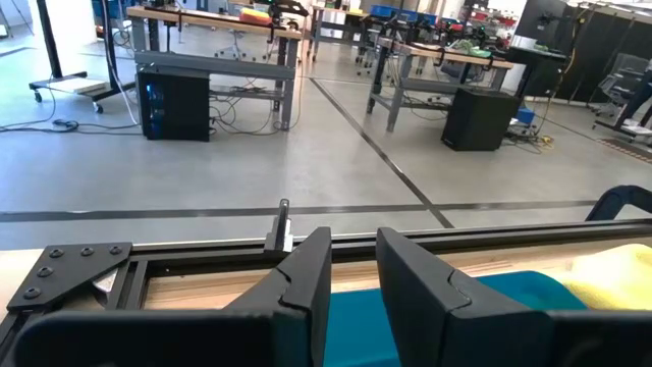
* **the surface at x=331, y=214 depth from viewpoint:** 2.0 meters.
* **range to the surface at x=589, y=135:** 4.5 meters.
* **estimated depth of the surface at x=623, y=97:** 4.7 meters.
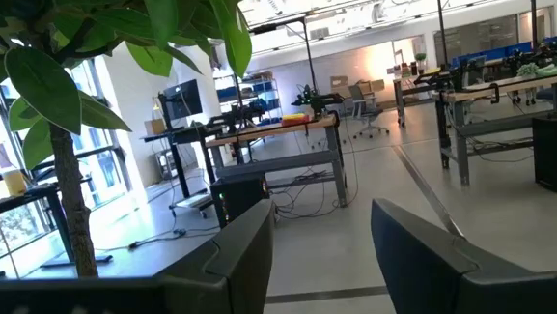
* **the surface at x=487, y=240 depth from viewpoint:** 2.0 meters.
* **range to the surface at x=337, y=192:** 3.3 meters.
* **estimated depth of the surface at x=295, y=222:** 2.9 meters.
